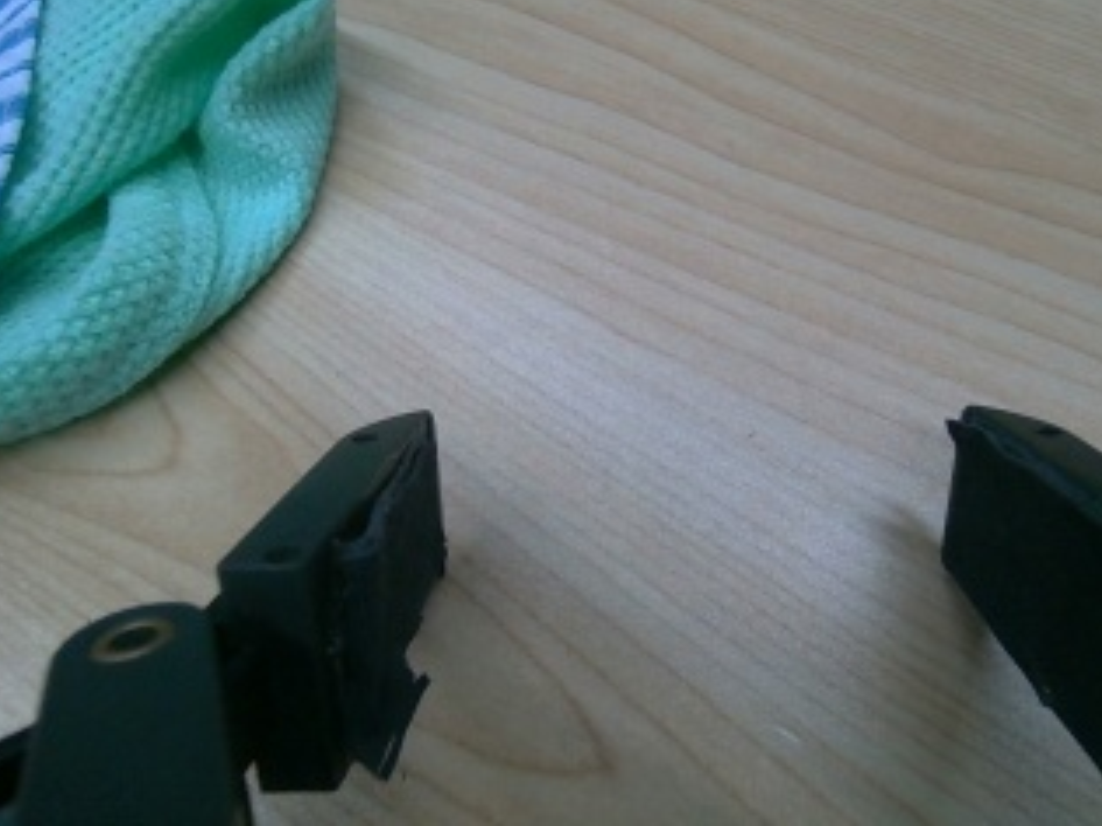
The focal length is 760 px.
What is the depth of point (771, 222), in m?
0.14
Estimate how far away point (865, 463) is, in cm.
11.3
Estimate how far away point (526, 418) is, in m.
0.12
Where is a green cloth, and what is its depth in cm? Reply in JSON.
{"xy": [173, 152], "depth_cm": 13.5}
